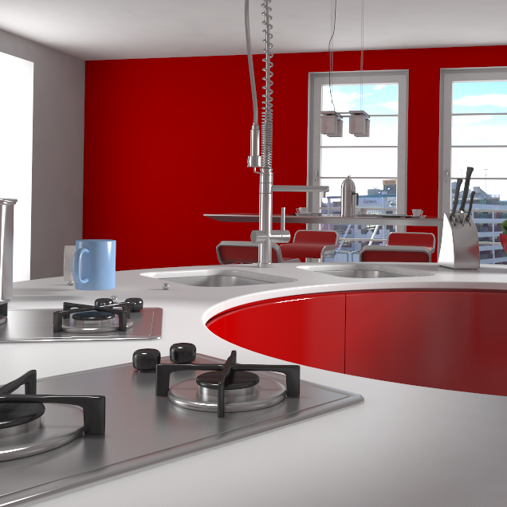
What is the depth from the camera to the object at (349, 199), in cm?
499.6
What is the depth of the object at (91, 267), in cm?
145.8
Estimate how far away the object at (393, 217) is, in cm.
468.4
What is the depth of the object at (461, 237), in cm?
232.5
